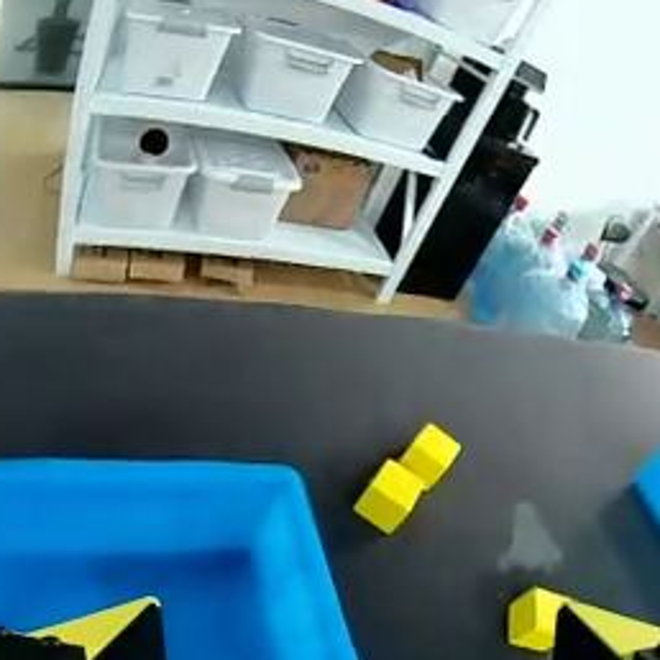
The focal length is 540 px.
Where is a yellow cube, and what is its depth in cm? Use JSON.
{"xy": [392, 492], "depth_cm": 33.5}
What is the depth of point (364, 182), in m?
1.684
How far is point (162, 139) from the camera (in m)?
1.178
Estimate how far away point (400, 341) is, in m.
0.500
